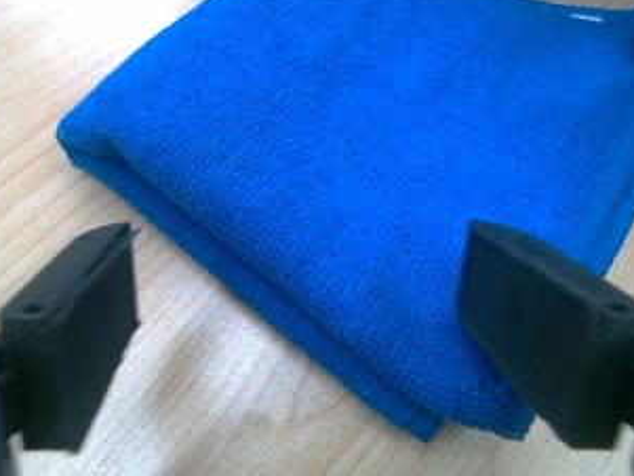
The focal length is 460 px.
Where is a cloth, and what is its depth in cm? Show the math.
Pixel: (394, 148)
Edges: (176, 23), (611, 258)
Apparent size = sqrt((611 - 176)^2 + (258 - 23)^2) = 494 px
True size: about 14.1 cm
Depth = focal length * true size / apparent size = 460 * 14.1 / 494 = 13.1 cm
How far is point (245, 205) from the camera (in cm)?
12.0
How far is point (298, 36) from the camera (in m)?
0.16
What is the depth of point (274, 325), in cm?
12.4
